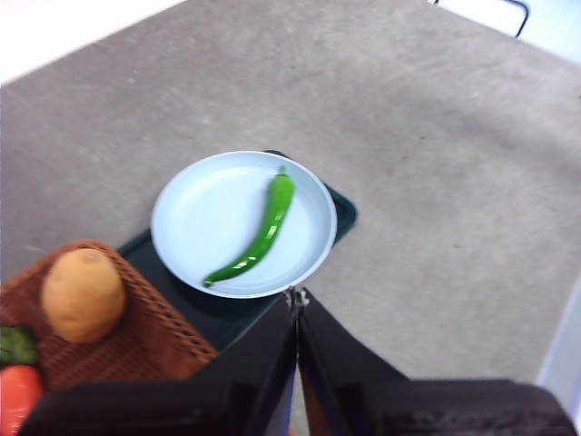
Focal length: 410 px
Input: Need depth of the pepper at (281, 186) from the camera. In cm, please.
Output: About 49.5 centimeters from the camera.
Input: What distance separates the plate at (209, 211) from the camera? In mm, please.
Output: 495 millimeters or so.
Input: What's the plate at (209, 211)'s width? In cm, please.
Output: Approximately 20.4 centimeters.
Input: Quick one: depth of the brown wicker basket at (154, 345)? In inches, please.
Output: Approximately 14.8 inches.
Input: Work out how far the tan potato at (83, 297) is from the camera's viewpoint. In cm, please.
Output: The tan potato at (83, 297) sits about 33.9 centimeters away.
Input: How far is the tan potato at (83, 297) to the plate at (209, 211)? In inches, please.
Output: ~7.3 inches
